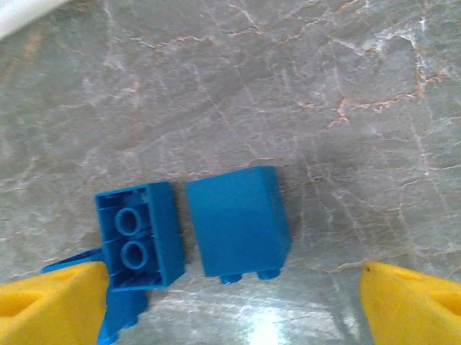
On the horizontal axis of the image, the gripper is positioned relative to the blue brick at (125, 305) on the right.
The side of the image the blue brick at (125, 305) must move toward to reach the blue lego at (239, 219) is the right.
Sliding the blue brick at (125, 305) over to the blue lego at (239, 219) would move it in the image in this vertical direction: up.
